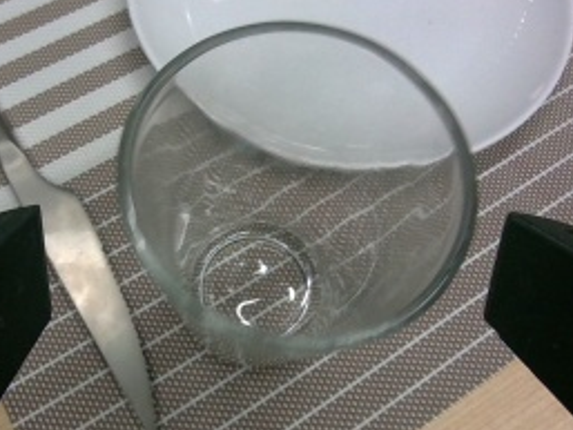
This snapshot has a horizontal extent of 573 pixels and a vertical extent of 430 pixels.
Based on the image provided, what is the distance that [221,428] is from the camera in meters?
0.169

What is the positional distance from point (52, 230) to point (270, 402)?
0.346 feet

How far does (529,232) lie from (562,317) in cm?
1.5

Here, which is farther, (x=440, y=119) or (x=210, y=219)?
(x=210, y=219)

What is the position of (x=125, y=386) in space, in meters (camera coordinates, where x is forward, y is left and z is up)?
(0.165, 0.057, -0.061)

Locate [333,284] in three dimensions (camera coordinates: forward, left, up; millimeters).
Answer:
(187, -17, -26)

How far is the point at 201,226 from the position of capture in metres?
0.191

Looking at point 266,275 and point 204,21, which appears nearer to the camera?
point 266,275

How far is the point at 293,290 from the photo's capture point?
0.189 meters

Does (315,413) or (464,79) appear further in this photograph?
(464,79)

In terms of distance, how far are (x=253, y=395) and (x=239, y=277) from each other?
44 mm

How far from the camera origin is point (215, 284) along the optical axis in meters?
0.186

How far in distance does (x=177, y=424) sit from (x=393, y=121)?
125 mm

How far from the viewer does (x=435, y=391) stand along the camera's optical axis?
18.4 centimetres

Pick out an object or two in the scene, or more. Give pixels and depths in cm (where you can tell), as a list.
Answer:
- glass [297, 197]
- plate [353, 14]: 23.3 cm
- placemat [529, 148]: 22.3 cm
- knife [52, 215]: 18.2 cm

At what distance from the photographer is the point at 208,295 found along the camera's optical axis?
184 millimetres

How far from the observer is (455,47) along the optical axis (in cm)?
23.2

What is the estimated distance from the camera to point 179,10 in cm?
21.6
